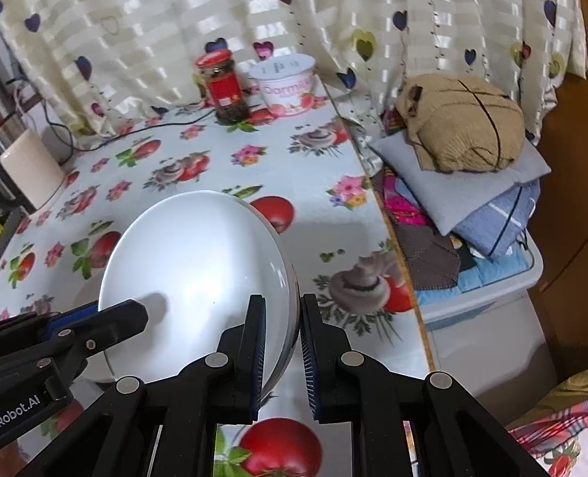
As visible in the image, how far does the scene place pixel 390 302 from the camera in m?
0.244

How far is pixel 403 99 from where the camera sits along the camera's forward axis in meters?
0.559

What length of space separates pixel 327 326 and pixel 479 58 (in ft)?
2.645

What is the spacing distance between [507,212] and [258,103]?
56.4 centimetres

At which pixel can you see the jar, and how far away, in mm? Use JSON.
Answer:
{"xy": [225, 90], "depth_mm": 436}

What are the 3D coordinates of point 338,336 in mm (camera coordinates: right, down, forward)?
(16, 34, 96)

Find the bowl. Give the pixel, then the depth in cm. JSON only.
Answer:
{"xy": [194, 266], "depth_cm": 16.0}

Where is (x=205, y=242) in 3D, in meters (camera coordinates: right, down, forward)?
(-0.049, 0.002, 0.155)

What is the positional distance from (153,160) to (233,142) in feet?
0.522

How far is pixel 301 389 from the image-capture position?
21.5 cm

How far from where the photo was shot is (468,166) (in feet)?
1.518

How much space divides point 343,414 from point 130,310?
0.376 ft

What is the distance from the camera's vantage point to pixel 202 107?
1.889ft

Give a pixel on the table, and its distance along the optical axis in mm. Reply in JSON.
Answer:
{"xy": [317, 200], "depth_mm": 337}

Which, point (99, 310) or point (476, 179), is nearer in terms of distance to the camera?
point (99, 310)

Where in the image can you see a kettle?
(20,167)

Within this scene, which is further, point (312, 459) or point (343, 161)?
point (343, 161)

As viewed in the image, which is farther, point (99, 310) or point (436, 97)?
point (436, 97)

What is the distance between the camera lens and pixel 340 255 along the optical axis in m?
0.286

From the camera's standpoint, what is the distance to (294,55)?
460 millimetres

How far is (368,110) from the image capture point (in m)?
0.603
